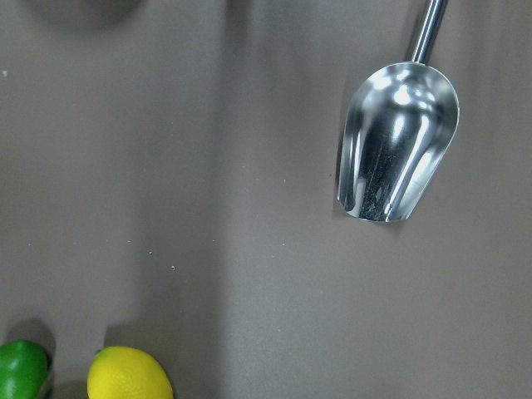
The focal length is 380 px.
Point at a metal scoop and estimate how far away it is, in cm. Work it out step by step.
Pixel: (401, 124)
Edges: (360, 87), (452, 136)
Size in the image = sqrt((452 - 360)^2 + (136 - 87)^2) = 104 px
Real size: about 9.2 cm
Distance = focal length * real size / size in the image = 380 * 9.2 / 104 = 33.6 cm
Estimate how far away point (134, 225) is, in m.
0.385
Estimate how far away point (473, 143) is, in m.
0.378
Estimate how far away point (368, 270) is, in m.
0.383
